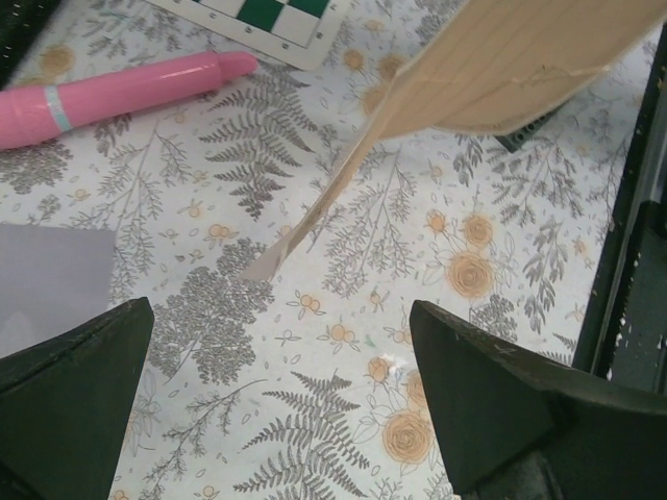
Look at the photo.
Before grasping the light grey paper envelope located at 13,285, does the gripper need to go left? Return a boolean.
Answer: true
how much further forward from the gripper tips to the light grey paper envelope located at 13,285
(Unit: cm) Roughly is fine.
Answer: 13
